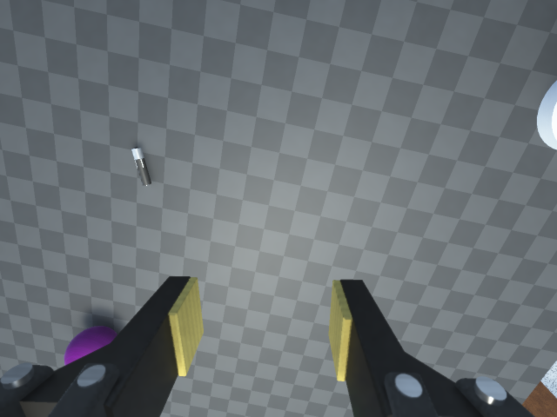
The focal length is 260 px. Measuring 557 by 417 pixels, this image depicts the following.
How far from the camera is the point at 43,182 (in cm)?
32.9

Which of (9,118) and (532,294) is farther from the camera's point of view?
(532,294)

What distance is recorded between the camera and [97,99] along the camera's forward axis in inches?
11.49

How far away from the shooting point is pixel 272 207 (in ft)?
1.067

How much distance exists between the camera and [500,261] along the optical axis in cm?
33.5

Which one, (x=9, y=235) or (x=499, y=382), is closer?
(x=9, y=235)

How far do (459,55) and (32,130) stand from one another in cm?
48.0

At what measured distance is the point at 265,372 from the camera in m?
0.423

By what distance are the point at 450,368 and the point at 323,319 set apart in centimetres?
21.8

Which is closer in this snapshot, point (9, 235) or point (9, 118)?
point (9, 118)

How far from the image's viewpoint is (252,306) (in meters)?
0.379

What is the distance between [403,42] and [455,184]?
0.168 metres

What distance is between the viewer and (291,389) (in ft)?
1.423

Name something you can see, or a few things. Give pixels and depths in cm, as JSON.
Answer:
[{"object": "battery", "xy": [141, 166], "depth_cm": 30.6}, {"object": "ball", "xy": [88, 342], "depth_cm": 35.7}]

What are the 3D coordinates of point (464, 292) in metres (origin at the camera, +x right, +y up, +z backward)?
(0.253, -0.114, -0.354)

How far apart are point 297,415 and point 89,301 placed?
1.294ft

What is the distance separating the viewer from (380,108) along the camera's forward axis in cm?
28.1

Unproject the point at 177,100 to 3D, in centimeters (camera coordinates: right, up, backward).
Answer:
(-11.3, 12.0, -28.8)
